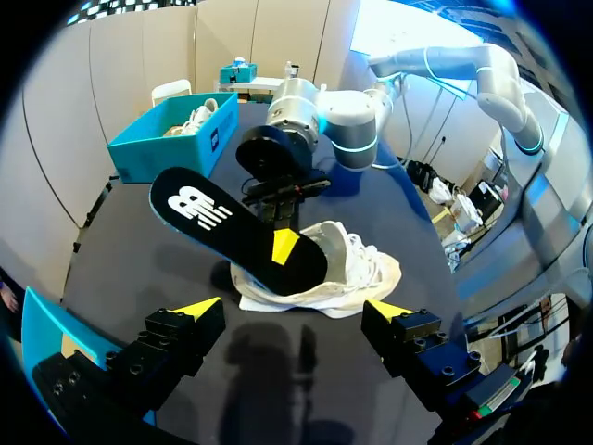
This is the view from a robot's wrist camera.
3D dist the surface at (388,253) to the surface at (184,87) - 229.8 centimetres.
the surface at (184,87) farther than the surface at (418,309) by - 111.3 centimetres.
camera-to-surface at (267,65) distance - 159.9 centimetres.
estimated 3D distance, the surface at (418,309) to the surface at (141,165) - 72.9 centimetres.
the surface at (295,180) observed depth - 24.6 centimetres.
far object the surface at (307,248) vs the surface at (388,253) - The surface at (388,253).
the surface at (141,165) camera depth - 37.2 centimetres.
